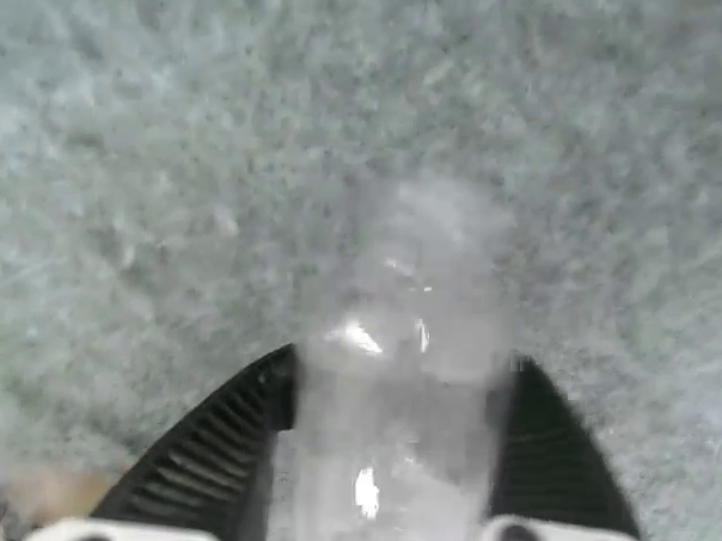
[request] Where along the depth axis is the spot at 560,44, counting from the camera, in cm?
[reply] 10.4
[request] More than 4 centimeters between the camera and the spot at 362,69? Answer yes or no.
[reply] yes
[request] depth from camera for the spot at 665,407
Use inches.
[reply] 5.5
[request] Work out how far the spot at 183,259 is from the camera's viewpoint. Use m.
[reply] 0.123
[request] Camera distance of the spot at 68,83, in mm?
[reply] 107
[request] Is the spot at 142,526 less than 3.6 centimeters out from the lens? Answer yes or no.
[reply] no
